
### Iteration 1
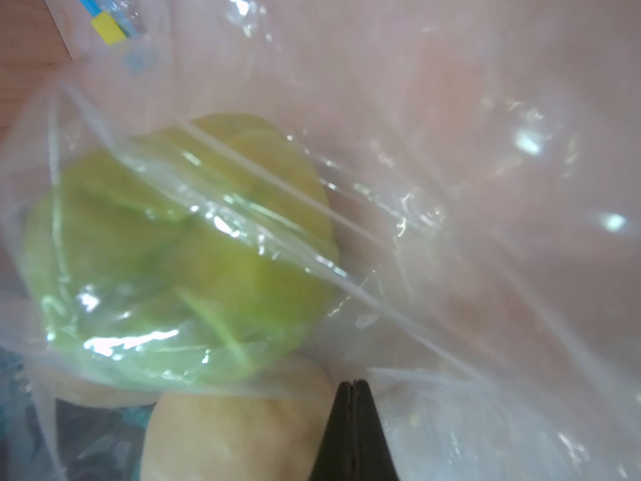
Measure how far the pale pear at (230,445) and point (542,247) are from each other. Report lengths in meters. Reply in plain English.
Estimated: 0.103 meters.

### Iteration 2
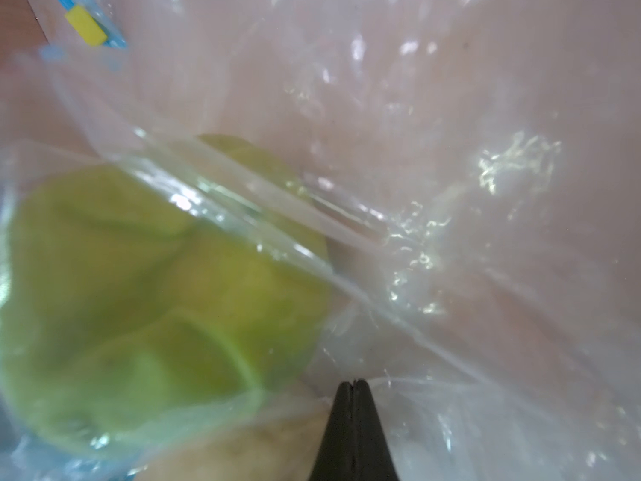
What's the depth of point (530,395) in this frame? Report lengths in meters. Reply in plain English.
It's about 0.073 meters away.
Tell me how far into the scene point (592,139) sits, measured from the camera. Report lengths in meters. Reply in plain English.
Around 0.049 meters.
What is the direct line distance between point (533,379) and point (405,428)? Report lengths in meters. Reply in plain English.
About 0.051 meters, straight-line.
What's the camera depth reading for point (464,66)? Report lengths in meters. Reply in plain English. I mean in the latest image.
Somewhere near 0.059 meters.
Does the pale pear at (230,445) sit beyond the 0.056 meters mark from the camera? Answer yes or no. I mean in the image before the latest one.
yes
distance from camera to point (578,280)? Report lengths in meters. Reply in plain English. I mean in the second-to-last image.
Approximately 0.062 meters.
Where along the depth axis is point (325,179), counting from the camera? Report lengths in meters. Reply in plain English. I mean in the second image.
0.093 meters, roughly.
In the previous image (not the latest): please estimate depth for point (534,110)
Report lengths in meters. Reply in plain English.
0.058 meters.
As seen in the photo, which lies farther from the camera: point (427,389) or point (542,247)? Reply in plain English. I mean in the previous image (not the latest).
Point (427,389) sits farther back.
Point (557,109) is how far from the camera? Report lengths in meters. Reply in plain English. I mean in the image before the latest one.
About 0.056 meters from the camera.
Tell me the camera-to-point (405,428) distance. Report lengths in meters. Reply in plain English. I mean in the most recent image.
Estimated at 0.104 meters.
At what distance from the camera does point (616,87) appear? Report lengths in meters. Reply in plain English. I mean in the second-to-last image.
Roughly 0.049 meters.
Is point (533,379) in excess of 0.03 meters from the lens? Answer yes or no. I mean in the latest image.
yes
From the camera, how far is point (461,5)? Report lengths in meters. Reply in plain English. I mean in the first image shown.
Around 0.061 meters.
